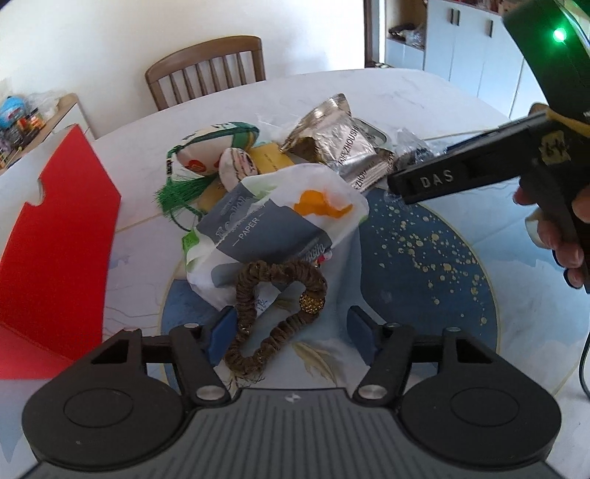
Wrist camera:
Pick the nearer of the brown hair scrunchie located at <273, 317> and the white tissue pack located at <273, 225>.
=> white tissue pack
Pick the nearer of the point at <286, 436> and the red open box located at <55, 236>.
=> point at <286, 436>
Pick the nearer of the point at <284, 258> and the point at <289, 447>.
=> point at <289, 447>
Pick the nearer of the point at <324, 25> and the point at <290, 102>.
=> point at <290, 102>
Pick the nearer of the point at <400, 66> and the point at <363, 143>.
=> point at <363, 143>
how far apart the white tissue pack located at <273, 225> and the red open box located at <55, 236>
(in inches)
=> 6.4
